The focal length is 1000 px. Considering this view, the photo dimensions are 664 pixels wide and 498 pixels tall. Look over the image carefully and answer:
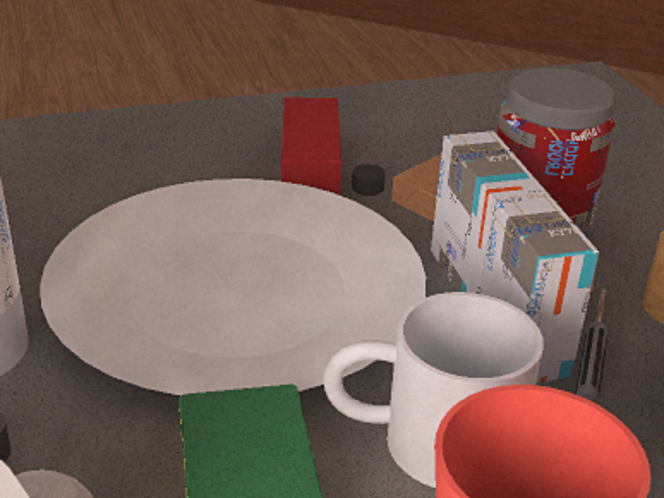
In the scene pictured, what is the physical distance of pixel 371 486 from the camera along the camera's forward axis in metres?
0.522

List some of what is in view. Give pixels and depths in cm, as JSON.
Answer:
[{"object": "screwdriver", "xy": [592, 356], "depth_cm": 60.0}, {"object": "mug", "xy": [452, 347], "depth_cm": 55.9}, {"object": "jar", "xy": [561, 136], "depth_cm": 66.7}, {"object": "sponge", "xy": [253, 479], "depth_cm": 47.2}]

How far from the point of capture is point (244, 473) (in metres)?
0.475

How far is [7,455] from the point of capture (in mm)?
528

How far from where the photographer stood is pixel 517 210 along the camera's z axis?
586 millimetres

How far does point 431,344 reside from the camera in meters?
0.554

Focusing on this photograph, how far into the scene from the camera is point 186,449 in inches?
19.19

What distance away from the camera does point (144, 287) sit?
25.89 inches
